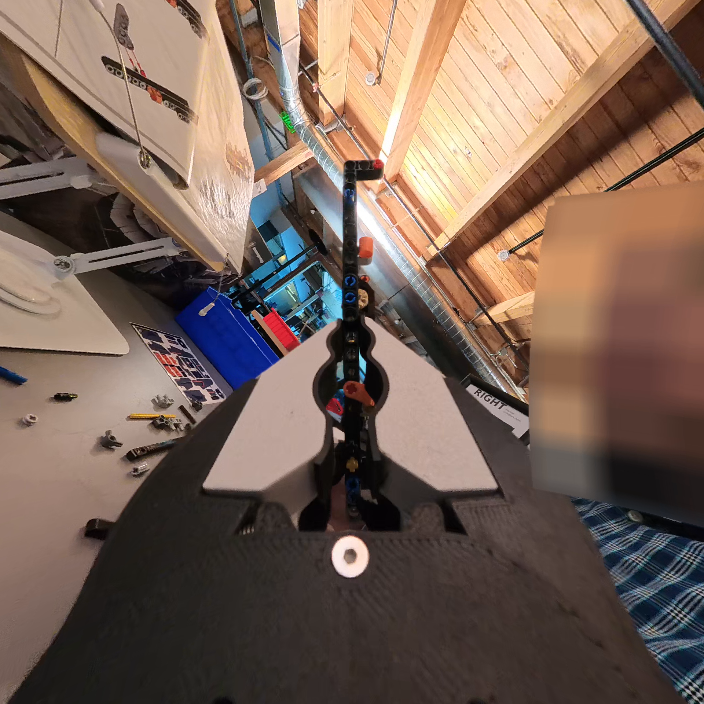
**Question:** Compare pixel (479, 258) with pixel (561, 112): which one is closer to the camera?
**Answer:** pixel (561, 112)

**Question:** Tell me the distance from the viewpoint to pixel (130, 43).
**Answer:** 0.188 m

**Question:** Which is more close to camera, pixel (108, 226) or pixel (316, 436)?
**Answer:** pixel (316, 436)

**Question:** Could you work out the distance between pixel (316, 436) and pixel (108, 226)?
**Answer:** 0.566 m

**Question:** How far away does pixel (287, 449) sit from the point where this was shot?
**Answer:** 0.072 m

